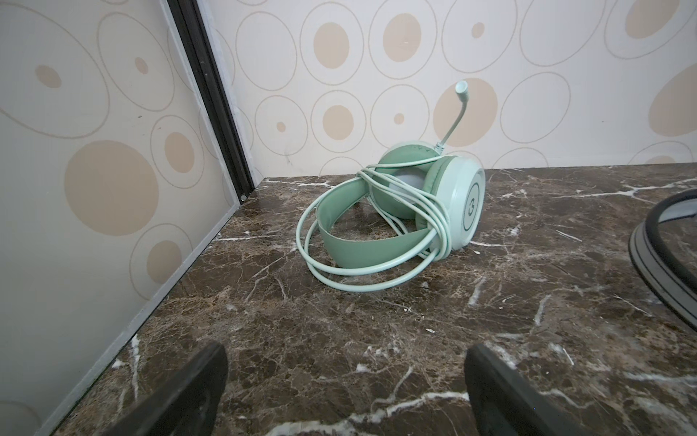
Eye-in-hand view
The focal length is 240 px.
Is the spot at (405, 290) farther from the camera than the spot at (316, 145), or is it the other way around?
Answer: the spot at (316, 145)
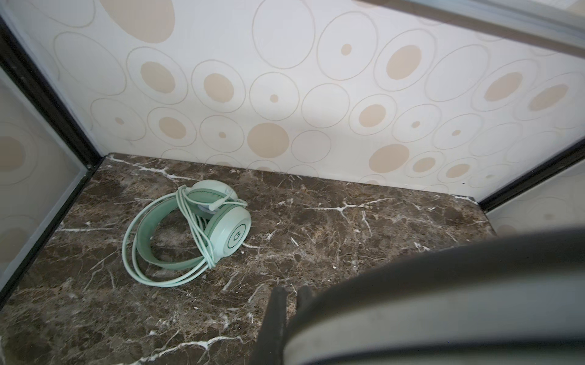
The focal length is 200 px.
Is the spot at (427, 241) farther from the camera than the spot at (349, 101), or is it the other way around?
Answer: the spot at (427, 241)
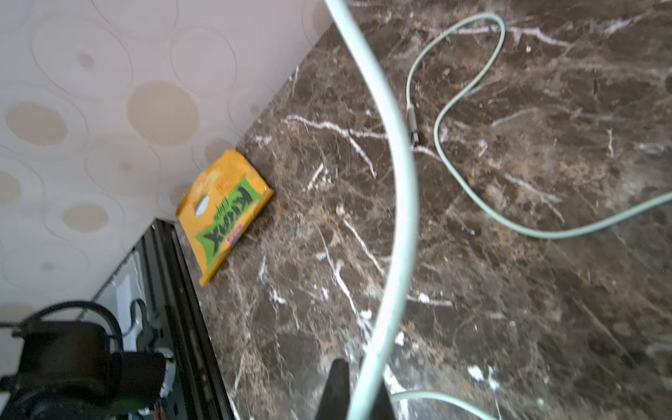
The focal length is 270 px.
Is the spot at (390, 48) farther from the camera than the spot at (527, 37), or is it the other way around?
Answer: the spot at (390, 48)
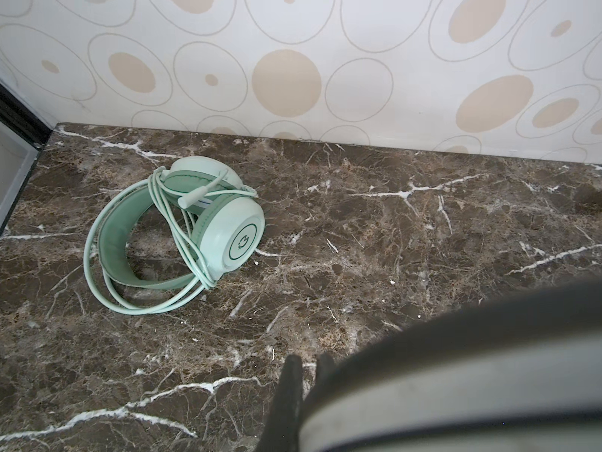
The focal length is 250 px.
Is the spot at (127, 291) farther from the camera than the spot at (293, 389), or is it the other way around?
Answer: the spot at (127, 291)
